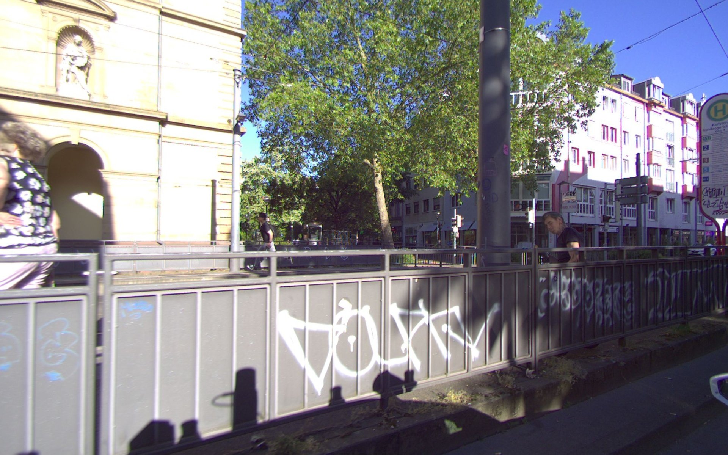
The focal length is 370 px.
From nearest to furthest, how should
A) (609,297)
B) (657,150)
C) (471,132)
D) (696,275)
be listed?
(471,132) < (609,297) < (696,275) < (657,150)

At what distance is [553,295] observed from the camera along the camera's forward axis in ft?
10.4

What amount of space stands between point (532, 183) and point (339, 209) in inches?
706

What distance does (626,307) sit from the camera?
3797mm

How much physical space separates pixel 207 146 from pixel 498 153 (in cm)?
1674

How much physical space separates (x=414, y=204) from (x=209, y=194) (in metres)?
35.3

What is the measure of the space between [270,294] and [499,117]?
6839 mm

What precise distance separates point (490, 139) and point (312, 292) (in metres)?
6.66

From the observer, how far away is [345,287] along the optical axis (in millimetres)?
9684

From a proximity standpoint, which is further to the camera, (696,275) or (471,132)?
(696,275)

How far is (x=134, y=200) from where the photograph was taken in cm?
1540

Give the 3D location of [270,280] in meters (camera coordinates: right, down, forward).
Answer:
(-2.72, 1.34, 10.51)

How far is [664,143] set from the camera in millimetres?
43351

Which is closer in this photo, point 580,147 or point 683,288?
point 683,288

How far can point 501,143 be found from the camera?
3.05 m

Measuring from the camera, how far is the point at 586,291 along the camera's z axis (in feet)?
11.3

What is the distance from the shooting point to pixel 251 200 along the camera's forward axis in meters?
67.9

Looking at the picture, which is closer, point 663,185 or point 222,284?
point 222,284

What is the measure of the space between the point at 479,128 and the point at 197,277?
856cm

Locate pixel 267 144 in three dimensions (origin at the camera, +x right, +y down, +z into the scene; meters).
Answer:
(-6.66, -5.53, 25.04)

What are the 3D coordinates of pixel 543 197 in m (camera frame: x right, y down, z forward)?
(14.55, -2.57, 30.68)

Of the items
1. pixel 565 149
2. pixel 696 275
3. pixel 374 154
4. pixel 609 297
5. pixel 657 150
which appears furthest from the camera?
pixel 657 150

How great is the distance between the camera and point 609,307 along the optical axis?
3.67m
